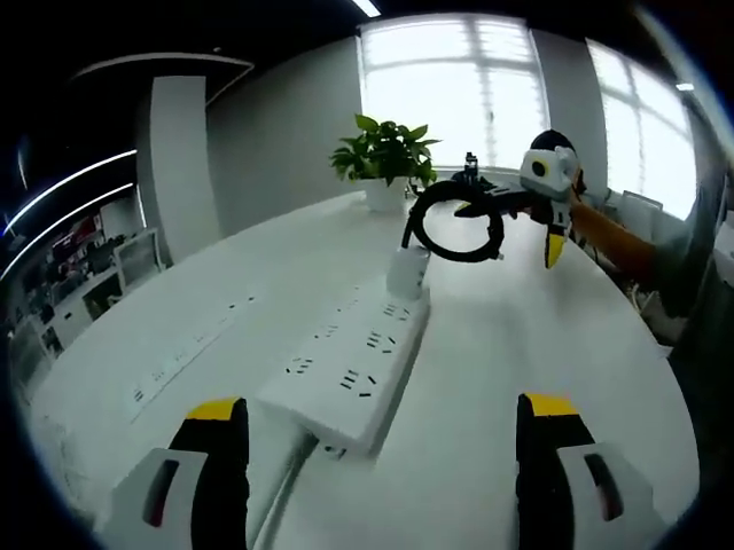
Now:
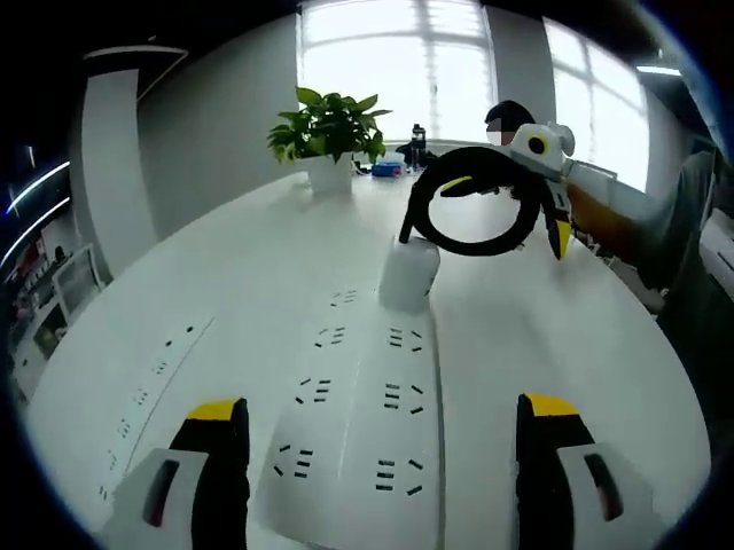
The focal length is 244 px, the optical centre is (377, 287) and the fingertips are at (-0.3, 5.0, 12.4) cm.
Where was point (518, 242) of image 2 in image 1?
[496, 252]
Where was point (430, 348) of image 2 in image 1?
[414, 331]
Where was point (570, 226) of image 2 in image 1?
[568, 241]
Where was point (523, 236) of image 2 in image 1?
[499, 243]
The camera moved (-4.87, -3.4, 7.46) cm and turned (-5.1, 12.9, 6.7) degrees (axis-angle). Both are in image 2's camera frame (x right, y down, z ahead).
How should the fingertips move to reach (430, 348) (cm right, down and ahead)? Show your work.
Match in image 1: (414, 331)
Lens distortion: small
Corrected for the turn = (414, 331) rotated by (5.1, -12.9, -6.7) degrees = (362, 307)
Shift in x = 362 − 430 = -68 px
Pixels from centre = 362 − 377 = -15 px
Depth = (focal length × move right − pixels from centre × move ahead) ÷ shift = (244 × (-4.87) − (-15) × 7.46) ÷ (-68) = (-1188.28 − (-111.9)) ÷ (-68) = -1076.38 ÷ (-68) = 15.8 cm
Right of the camera ≈ 3.6 cm
Down from the camera ≈ 4.2 cm
From the fingertips = (right, down, depth) − fingertips = (3.6, 4.2, 15.8) − (-0.3, 5.0, 12.4) = (3.9, -0.8, 3.4) cm
Between the fingers? no
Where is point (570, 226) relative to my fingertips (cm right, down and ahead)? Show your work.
Match in image 1: (568, 241)
Lens distortion: too large to triangulate
Depth by eye ≈ 20.8 cm
Right of the camera ≈ 22.3 cm
Down from the camera ≈ -7.1 cm
From the fingertips = (right, down, depth) − fingertips = (22.3, -7.1, 20.8) − (-0.3, 5.0, 12.4) = (22.6, -12.1, 8.4) cm
Between the fingers? no
